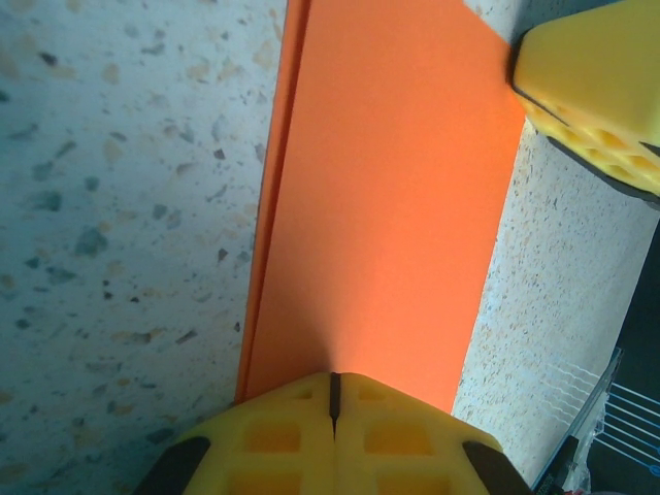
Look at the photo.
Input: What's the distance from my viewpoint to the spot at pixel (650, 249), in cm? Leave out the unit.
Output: 52
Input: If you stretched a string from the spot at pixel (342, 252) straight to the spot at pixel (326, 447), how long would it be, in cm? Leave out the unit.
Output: 4
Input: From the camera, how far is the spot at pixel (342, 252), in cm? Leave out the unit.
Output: 8
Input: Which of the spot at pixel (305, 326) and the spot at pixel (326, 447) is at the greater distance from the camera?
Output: spot at pixel (305, 326)
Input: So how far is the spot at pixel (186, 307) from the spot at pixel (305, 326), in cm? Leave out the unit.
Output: 3
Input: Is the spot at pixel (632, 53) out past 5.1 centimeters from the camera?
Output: Yes.
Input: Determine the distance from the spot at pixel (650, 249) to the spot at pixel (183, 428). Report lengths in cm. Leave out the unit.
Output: 63
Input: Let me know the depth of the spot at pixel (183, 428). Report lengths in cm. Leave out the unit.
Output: 7
